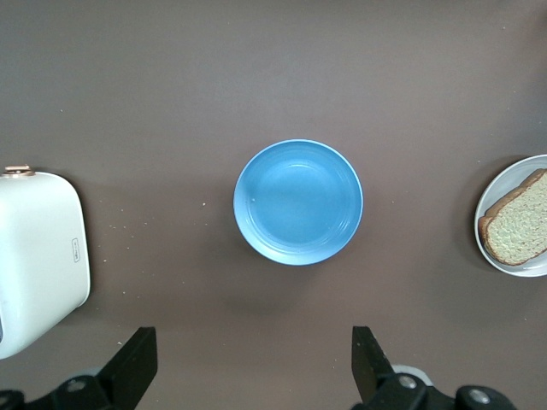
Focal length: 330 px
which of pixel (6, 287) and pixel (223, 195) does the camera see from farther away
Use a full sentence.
From the camera's viewpoint, the farther of pixel (6, 287) and pixel (223, 195) is pixel (223, 195).

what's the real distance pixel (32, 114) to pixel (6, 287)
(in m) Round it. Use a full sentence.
The direct distance between pixel (32, 114) and pixel (6, 287) works out to 0.27 m.

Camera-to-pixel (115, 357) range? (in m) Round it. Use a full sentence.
Looking through the camera, pixel (115, 357) is about 0.12 m away.

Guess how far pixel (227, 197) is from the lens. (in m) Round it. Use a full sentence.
Along the camera's viewing axis, pixel (227, 197) is 0.53 m out.

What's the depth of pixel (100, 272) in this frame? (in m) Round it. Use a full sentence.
Pixel (100, 272) appears at a camera distance of 0.56 m.

